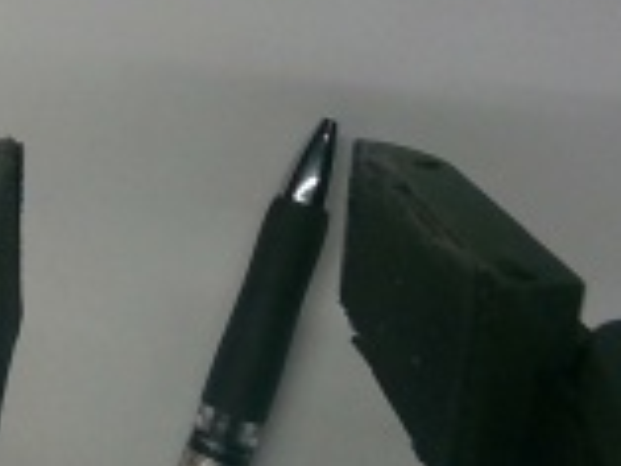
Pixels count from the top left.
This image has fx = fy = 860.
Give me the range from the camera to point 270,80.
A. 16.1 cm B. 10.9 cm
A. 16.1 cm
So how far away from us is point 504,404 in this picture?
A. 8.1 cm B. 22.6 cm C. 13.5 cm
A. 8.1 cm
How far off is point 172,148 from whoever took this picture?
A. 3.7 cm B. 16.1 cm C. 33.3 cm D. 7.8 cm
B. 16.1 cm
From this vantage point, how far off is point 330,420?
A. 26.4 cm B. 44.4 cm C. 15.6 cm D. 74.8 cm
C. 15.6 cm
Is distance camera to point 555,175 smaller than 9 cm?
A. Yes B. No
B. No
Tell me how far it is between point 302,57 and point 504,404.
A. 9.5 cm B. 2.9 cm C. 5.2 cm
A. 9.5 cm
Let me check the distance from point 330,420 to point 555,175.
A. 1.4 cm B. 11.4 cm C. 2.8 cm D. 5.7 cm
D. 5.7 cm
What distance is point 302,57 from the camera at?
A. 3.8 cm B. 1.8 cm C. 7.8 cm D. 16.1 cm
D. 16.1 cm
